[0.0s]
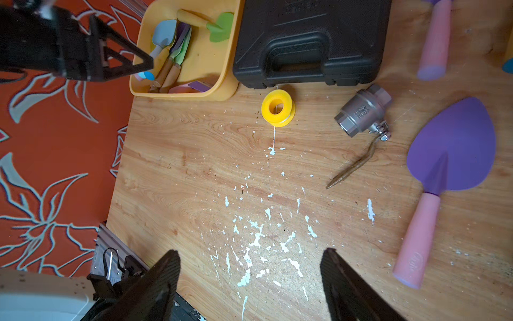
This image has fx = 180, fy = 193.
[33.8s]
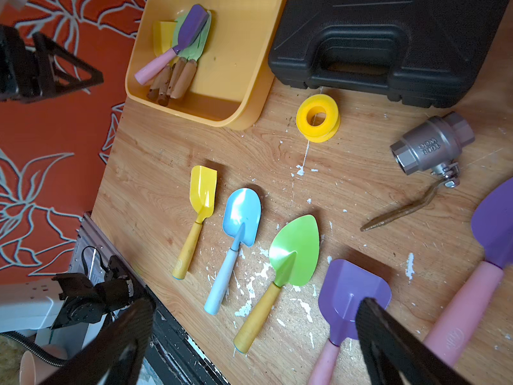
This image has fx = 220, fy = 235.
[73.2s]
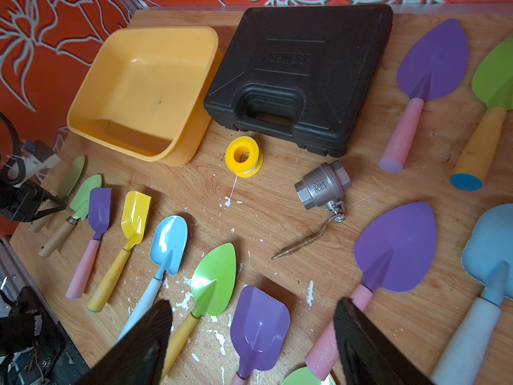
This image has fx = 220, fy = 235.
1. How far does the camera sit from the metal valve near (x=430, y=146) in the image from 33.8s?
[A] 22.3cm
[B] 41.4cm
A
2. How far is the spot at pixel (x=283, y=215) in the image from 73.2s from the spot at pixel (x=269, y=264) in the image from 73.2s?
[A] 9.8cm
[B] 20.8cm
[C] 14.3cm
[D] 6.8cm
D
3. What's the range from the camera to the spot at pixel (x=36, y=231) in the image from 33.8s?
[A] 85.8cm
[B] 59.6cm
B
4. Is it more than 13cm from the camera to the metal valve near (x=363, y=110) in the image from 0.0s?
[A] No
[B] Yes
B
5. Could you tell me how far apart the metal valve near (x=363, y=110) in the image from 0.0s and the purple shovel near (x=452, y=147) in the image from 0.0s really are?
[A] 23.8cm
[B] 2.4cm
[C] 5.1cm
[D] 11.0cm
D
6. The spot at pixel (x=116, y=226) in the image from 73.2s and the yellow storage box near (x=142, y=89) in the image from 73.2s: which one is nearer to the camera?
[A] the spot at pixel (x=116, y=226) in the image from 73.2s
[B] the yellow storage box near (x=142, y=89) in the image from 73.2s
A
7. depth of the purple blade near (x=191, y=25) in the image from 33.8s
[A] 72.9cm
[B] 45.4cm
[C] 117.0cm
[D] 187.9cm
B
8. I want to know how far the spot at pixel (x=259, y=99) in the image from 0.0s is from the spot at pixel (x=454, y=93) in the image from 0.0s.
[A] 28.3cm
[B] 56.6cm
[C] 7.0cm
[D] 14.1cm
A
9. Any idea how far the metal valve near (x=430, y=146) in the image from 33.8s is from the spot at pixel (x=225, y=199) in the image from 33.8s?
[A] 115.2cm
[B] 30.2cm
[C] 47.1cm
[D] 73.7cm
B
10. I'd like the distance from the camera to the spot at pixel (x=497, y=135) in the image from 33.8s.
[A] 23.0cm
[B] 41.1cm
A
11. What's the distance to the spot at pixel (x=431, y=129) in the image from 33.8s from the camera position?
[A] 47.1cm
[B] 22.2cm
B
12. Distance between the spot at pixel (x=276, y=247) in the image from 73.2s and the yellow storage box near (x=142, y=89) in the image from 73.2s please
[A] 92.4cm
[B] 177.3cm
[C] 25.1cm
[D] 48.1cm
D
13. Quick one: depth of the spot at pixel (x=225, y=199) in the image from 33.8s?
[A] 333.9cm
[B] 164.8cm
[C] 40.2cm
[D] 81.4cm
C
